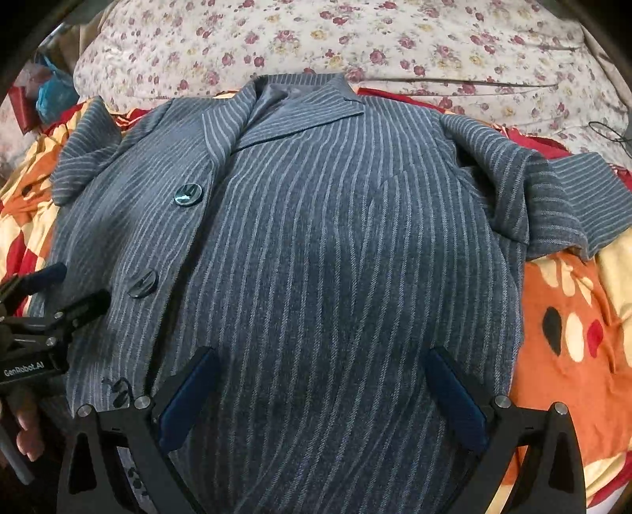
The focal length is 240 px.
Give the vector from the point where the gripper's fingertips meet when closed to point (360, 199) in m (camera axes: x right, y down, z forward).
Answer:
(0.025, -0.085, 0.011)

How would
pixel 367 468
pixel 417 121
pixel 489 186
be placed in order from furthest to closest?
1. pixel 417 121
2. pixel 489 186
3. pixel 367 468

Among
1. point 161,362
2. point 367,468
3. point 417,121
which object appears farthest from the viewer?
point 417,121

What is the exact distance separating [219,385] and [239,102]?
0.313 m

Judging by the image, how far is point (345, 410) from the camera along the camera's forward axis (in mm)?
92

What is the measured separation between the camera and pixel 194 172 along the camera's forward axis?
0.156 metres

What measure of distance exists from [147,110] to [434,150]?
0.587 meters

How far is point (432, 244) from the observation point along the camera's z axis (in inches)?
4.81

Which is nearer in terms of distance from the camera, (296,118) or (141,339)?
(141,339)

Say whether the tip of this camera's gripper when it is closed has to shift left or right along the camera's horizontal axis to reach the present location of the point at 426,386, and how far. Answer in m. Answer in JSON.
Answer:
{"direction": "right", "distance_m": 0.047}

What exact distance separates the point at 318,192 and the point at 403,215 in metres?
0.053

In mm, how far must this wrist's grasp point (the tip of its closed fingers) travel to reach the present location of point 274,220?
75

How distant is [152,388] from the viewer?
96 mm

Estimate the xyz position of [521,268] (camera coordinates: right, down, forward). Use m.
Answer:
(0.112, -0.006, 0.099)

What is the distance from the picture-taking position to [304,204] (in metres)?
0.138

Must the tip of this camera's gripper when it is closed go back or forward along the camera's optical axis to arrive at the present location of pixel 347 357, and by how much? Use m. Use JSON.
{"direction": "back", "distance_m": 0.027}

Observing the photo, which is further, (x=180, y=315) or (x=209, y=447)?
(x=180, y=315)

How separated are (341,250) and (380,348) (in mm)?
52

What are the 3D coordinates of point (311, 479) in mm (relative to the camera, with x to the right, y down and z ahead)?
(-3, 86, 79)

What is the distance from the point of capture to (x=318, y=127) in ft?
0.651

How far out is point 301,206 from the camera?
5.38 inches

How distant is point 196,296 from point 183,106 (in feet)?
1.062

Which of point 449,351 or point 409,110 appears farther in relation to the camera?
point 409,110

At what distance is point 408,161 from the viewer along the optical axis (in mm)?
160

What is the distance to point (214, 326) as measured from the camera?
0.109 metres

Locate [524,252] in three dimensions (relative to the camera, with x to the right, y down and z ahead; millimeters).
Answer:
(114, -15, 99)

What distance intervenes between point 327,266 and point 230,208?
0.228 feet
